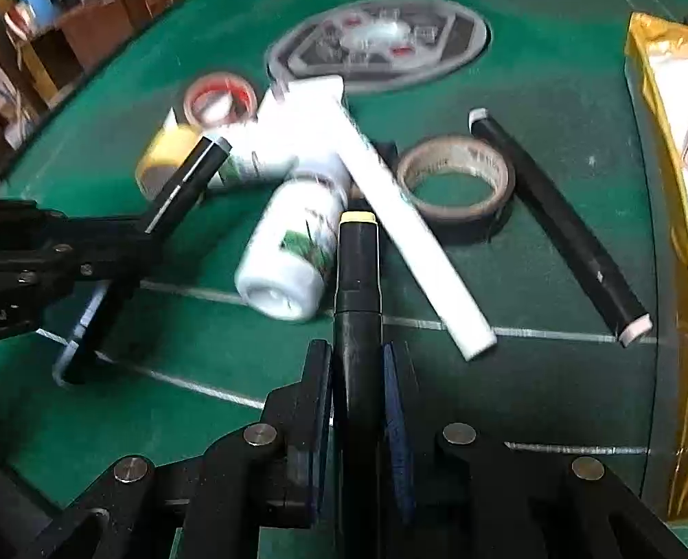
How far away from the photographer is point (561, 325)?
5.86 inches

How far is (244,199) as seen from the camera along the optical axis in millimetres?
227

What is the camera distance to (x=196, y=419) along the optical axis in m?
0.159

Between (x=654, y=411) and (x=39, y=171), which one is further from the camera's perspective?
(x=39, y=171)

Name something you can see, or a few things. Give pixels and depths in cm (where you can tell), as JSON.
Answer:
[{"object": "cream-capped marker", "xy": [357, 299], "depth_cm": 13.1}, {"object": "gold-edged tray", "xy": [652, 134]}, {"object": "green counter", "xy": [532, 93], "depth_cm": 23.0}]

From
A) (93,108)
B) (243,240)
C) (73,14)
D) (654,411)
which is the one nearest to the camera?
(654,411)

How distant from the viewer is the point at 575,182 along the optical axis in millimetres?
185

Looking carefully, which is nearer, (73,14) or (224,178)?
(224,178)

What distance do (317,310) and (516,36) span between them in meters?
0.271

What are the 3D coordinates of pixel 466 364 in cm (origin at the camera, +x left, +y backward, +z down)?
(-4.5, -15.1, 3.2)

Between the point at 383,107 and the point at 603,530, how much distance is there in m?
0.248

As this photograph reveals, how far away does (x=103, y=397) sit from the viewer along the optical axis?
0.570ft

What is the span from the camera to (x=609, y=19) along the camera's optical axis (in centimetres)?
27.7

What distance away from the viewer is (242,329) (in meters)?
0.179

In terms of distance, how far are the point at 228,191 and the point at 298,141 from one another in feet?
0.188

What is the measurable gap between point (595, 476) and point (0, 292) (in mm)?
183

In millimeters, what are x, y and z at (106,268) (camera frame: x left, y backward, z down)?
(97, -153, -3)

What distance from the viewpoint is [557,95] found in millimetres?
225
